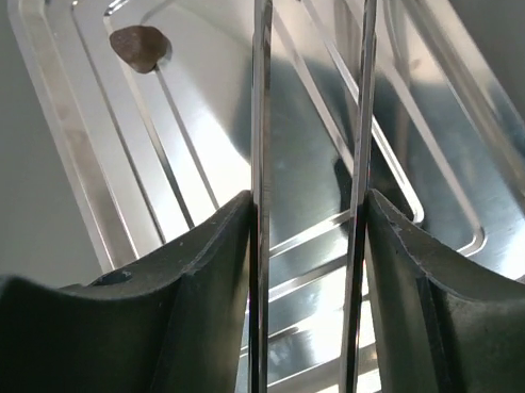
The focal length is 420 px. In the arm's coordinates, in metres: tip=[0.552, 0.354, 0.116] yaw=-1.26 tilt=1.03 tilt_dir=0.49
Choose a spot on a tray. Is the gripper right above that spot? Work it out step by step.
Tray: at (511, 201)
Where the gripper would land: (353, 196)
Error right in the image ≈ 0.081 m
Error up in the image ≈ -0.002 m
Image right, in the arm's axes = (cos(yaw), sin(yaw)) = (cos(-1.26), sin(-1.26)) = (0.306, -0.952)
Image up, in the arm's axes = (-sin(yaw), cos(yaw)) = (0.952, 0.306)
Move = error right × image right + error up × image up = 0.081 × (0.306, -0.952) + (-0.002) × (0.952, 0.306) = (0.023, -0.078) m
Goal = tip + move = (0.552, 0.354) + (0.023, -0.078) = (0.575, 0.276) m
Length of the move = √(0.023² + (-0.078)²) = 0.081 m
Lined up (within 0.02 m)? 0.081 ≥ 0.02, so no
